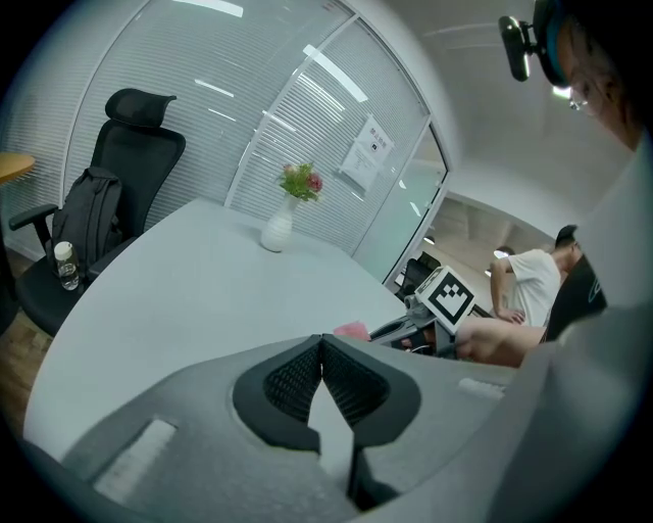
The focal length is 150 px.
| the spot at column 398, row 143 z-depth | 109 cm. |
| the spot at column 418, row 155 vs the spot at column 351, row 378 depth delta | 127 cm. |
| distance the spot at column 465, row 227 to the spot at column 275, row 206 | 483 cm. |
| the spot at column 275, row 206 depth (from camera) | 90 cm. |
